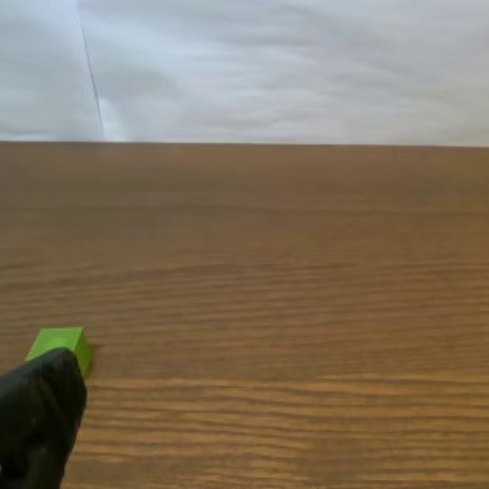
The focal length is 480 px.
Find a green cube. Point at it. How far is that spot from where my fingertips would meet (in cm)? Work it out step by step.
Where the fingertips would meet: at (316, 378), depth ≈ 9.9 cm
Green cube: at (56, 335), depth ≈ 30.7 cm
Forward = object depth - fingertip depth = 30.7 - 9.9 = 20.8 cm
Right of the fingertips ≈ -16.7 cm
Down from the fingertips ≈ 3.6 cm
Distance = √(forward² + right² + down²) = √(20.8² + (-16.7)² + 3.6²) = 26.9 cm
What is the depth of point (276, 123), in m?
0.631
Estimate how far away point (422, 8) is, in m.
0.561
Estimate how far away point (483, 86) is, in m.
0.617
